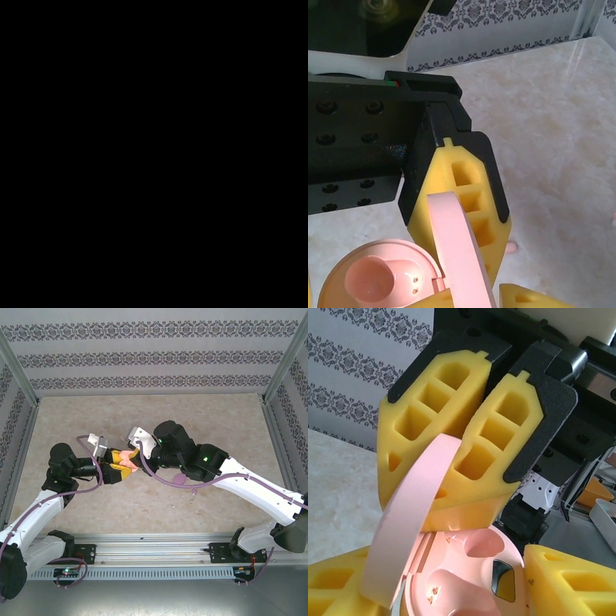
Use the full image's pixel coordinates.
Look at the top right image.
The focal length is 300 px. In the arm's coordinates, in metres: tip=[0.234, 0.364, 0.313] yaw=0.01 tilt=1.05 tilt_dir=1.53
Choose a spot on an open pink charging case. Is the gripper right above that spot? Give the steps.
Open pink charging case: pixel (375, 280)
Going straight down, the gripper lands at: (491, 298)
Gap right in the picture ≈ -0.038 m
Gap up in the picture ≈ 0.007 m
Picture right, in the arm's axes = (cos(yaw), sin(yaw)) = (cos(0.01), sin(0.01)) = (1.000, 0.010)
Picture up, in the arm's axes = (-sin(yaw), cos(yaw)) = (-0.010, 1.000)
Move = gap right × picture right + gap up × picture up = -0.038 × (1.000, 0.010) + 0.007 × (-0.010, 1.000) = (-0.038, 0.007) m
Goal = tip + move = (0.234, 0.364) + (-0.038, 0.007) = (0.196, 0.371) m
Distance to move = √((-0.038)² + 0.007²) = 0.039 m
Lined up (within 0.02 m)? 0.039 ≥ 0.02, so no
